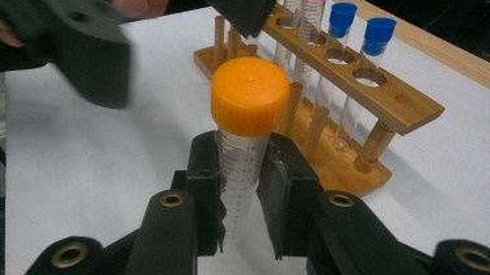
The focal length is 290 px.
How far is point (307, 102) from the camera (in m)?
0.285
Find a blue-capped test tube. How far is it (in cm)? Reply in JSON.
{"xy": [380, 26], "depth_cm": 17.3}
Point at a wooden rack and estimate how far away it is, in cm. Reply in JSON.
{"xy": [351, 172], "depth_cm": 23.0}
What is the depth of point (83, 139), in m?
0.276
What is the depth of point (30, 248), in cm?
20.6
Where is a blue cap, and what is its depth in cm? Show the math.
Pixel: (342, 15)
Edge pixels: (330, 16), (351, 23)
Span in pixels = sqrt((351 - 330)**2 + (23 - 16)**2) = 22 px
Physical span ~ 1.5 cm
Depth = focal length * physical span / span in pixels = 290 * 1.5 / 22 = 19.8 cm
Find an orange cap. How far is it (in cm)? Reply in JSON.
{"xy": [249, 84], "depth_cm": 6.0}
